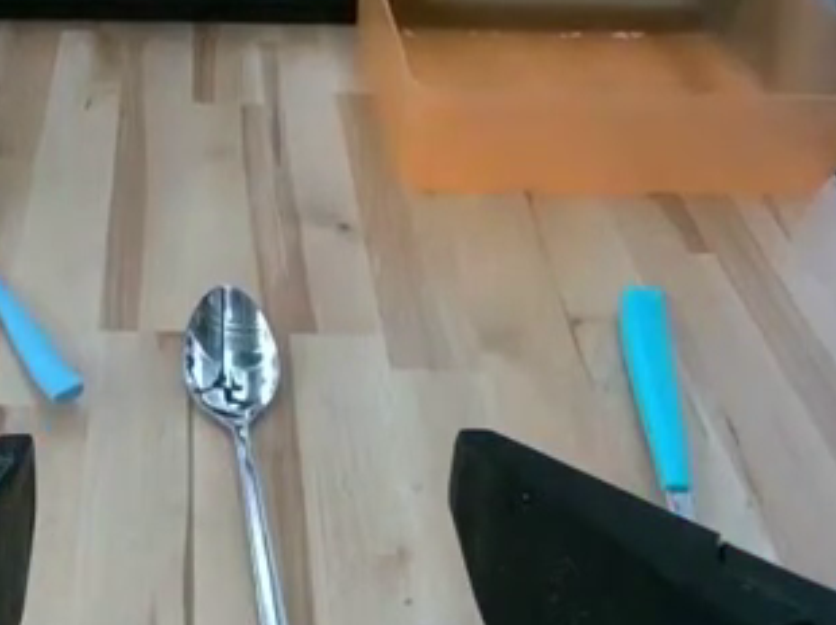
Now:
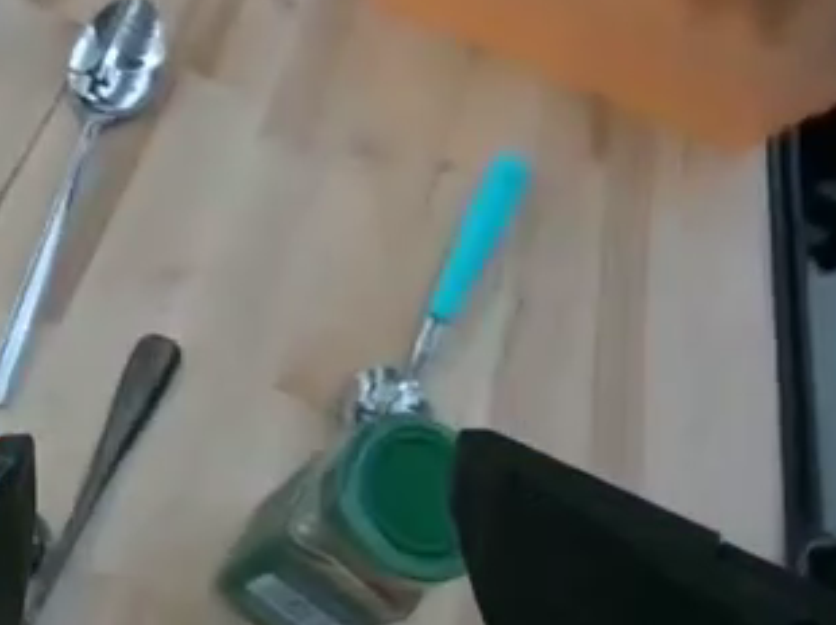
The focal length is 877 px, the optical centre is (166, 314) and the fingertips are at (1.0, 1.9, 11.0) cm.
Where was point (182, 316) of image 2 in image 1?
[431, 603]
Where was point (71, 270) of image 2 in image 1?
[298, 599]
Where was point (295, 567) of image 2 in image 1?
out of view
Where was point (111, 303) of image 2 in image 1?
[356, 620]
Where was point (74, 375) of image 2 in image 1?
out of view
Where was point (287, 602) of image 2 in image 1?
out of view
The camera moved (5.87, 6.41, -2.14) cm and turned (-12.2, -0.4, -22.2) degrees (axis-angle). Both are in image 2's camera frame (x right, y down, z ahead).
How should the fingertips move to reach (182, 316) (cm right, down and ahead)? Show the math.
In image 1: (431, 603)
Lens distortion: small
With the camera's turn undone = (431, 603) rotated by (12.2, 0.4, 22.2) degrees = (335, 486)
Disparity in y = 486 − 316 = 170 px
Pixels from centre = 486 − 314 = 172 px
Depth = (focal length × move down − pixels from centre × move ahead) ÷ disparity = (877 × 6.41 − 172 × (-2.14)) ÷ 170 = (5621.57 − (-368.08)) ÷ 170 = 5989.65 ÷ 170 = 35.2 cm
Right of the camera = (x − centre x) × depth ÷ focal length = (182 − 166) × 35.2 ÷ 877 = 0.6 cm
Down from the camera = (y − centre y) × depth ÷ focal length = (316 − 314) × 35.2 ÷ 877 = 0.1 cm
Offset = (right, down, depth) − fingertips = (0.6, 0.1, 35.2) − (1.0, 1.9, 11.0) = (-0.4, -1.8, 24.2) cm
If I closed now, would that point be between the fingertips? no
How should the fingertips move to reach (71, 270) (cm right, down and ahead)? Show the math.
In image 1: (298, 599)
Lens distortion: small
With the camera's turn undone = (298, 599) rotated by (12.2, 0.4, 22.2) degrees = (220, 436)
Disparity in y = 436 − 270 = 166 px
Pixels from centre = 436 − 314 = 122 px
Depth = (focal length × move down − pixels from centre × move ahead) ÷ disparity = (877 × 6.41 − 122 × (-2.14)) ÷ 166 = (5621.57 − (-261.08)) ÷ 166 = 5882.65 ÷ 166 = 35.4 cm
Right of the camera = (x − centre x) × depth ÷ focal length = (71 − 166) × 35.4 ÷ 877 = -3.8 cm
Down from the camera = (y − centre y) × depth ÷ focal length = (270 − 314) × 35.4 ÷ 877 = -1.8 cm
Offset = (right, down, depth) − fingertips = (-3.8, -1.8, 35.4) − (1.0, 1.9, 11.0) = (-4.8, -3.7, 24.4) cm
If I closed now, would that point be between the fingertips? no
